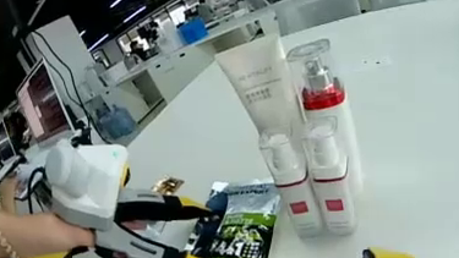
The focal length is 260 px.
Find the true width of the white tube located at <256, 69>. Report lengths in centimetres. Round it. 5 cm
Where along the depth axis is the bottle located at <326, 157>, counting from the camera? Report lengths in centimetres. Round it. 18 cm
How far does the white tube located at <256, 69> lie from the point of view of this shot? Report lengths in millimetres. 212 mm
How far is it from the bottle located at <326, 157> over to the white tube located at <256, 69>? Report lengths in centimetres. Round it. 9 cm
